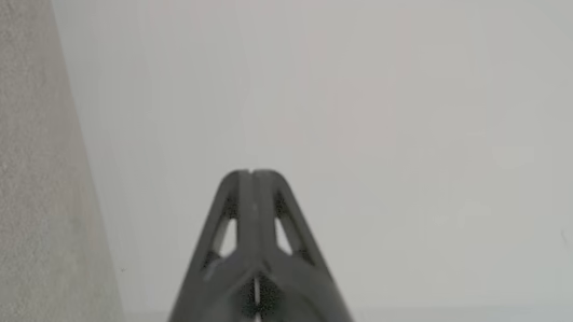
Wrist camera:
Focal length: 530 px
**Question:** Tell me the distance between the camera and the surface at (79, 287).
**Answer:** approx. 399 millimeters

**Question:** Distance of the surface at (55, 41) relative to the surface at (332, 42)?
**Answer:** approx. 238 millimeters

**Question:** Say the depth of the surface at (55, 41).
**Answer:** approx. 342 millimeters

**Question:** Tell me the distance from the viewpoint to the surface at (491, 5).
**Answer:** approx. 448 millimeters

